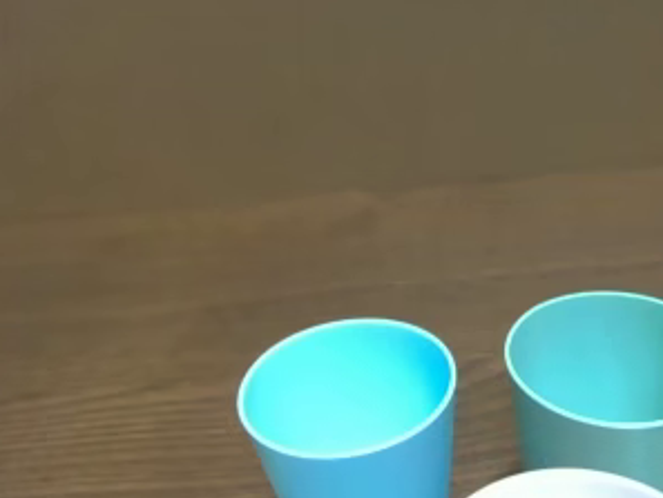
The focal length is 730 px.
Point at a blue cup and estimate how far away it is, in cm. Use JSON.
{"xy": [347, 389], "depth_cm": 29.0}
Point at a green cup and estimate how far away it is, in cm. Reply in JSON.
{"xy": [619, 365], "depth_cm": 29.4}
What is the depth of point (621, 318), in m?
0.282
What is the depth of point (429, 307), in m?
0.443
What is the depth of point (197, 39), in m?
0.535
